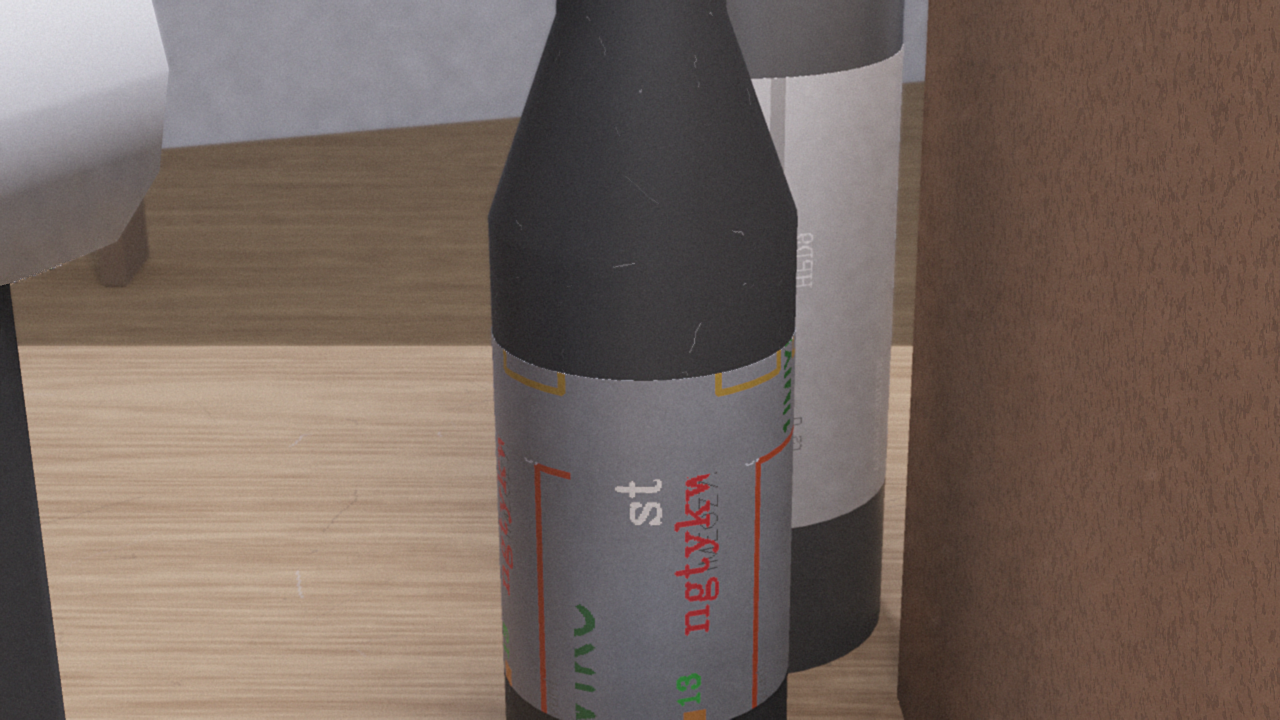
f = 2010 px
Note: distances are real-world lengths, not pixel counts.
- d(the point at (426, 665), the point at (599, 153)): 18.6 centimetres
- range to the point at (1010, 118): 35.1 centimetres
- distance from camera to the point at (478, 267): 321.5 centimetres
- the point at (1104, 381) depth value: 29.4 centimetres
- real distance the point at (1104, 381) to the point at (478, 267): 294.3 centimetres
